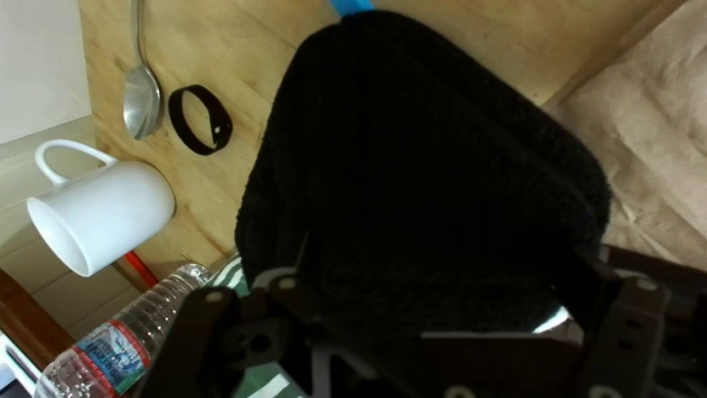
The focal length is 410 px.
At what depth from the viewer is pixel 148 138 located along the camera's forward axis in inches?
15.20

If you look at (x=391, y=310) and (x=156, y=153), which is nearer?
(x=391, y=310)

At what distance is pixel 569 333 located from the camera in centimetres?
22.1

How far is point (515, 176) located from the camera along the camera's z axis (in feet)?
0.52

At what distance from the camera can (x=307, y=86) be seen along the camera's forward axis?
0.19 meters

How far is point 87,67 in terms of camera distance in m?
0.38

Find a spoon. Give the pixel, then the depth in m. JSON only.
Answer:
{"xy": [142, 105], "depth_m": 0.340}

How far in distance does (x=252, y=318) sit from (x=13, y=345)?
49.4 centimetres

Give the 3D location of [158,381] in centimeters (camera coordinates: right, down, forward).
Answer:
(-3.9, 3.6, 8.0)

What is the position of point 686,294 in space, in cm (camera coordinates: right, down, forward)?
(14.3, 4.1, 17.5)

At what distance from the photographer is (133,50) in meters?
0.33

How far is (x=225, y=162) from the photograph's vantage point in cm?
34.0

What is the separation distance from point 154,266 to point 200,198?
212 mm

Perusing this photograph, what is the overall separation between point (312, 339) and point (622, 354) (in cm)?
6.5

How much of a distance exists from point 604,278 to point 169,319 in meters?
0.40

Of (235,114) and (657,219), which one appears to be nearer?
(657,219)

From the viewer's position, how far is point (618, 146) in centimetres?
17.1

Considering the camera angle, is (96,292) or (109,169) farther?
(96,292)
